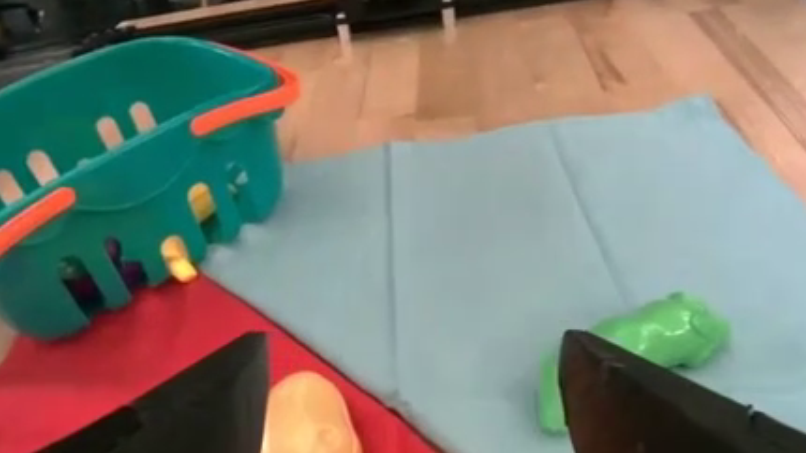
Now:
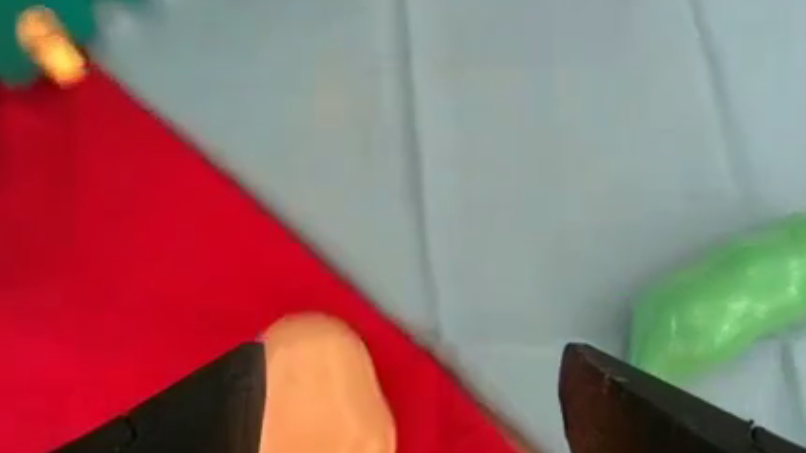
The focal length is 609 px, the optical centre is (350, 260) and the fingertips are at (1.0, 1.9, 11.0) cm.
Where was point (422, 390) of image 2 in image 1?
[386, 432]
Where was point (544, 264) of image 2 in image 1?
[478, 354]
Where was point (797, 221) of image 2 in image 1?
[650, 304]
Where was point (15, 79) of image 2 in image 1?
[156, 278]
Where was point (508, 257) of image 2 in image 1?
[452, 351]
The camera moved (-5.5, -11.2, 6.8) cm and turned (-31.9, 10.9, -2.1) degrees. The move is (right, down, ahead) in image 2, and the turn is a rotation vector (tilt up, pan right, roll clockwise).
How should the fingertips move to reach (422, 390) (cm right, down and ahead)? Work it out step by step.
Same point in image 1: (386, 432)
Lens distortion: small
Without the rotation = (386, 432) rotated by (31.9, -10.9, 2.1) degrees = (267, 82)
Disparity in y = 82 − 390 = -308 px
Pixels from centre = 82 − 260 = -178 px
Depth = (focal length × move down − pixels from centre × move ahead) ÷ disparity = (609 × (-11.2) − (-178) × 6.8) ÷ (-308) = (-6820.8 − (-1210.4)) ÷ (-308) = -5610.4 ÷ (-308) = 18.2 cm
Right of the camera = (x − centre x) × depth ÷ focal length = (422 − 350) × 18.2 ÷ 609 = 2.2 cm
Down from the camera = (y − centre y) × depth ÷ focal length = (390 − 260) × 18.2 ÷ 609 = 3.9 cm
From the fingertips = (right, down, depth) − fingertips = (2.2, 3.9, 18.2) − (1.0, 1.9, 11.0) = (1.2, 2.0, 7.2) cm
Between the fingers? no
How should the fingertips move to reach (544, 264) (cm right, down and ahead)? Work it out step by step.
Same point in image 1: (478, 354)
Lens distortion: small
Without the rotation = (478, 354) rotated by (31.9, -10.9, 2.1) degrees = (365, 4)
Disparity in y = 4 − 264 = -260 px
Pixels from centre = 4 − 260 = -256 px
Depth = (focal length × move down − pixels from centre × move ahead) ÷ disparity = (609 × (-11.2) − (-256) × 6.8) ÷ (-260) = (-6820.8 − (-1740.8)) ÷ (-260) = -5080 ÷ (-260) = 19.5 cm
Right of the camera = (x − centre x) × depth ÷ focal length = (544 − 350) × 19.5 ÷ 609 = 6.2 cm
Down from the camera = (y − centre y) × depth ÷ focal length = (264 − 260) × 19.5 ÷ 609 = 0.1 cm
From the fingertips = (right, down, depth) − fingertips = (6.2, 0.1, 19.5) − (1.0, 1.9, 11.0) = (5.2, -1.8, 8.5) cm
Between the fingers? no
